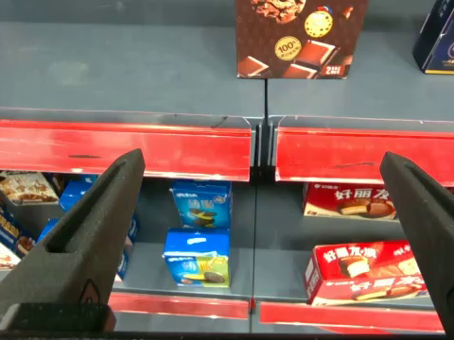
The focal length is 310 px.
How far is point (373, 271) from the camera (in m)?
0.382
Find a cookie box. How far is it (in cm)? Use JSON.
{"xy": [367, 272], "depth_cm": 38.2}
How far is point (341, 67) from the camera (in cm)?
21.5
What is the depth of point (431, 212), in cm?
9.1
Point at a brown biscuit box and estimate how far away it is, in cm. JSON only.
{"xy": [272, 22], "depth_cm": 19.7}
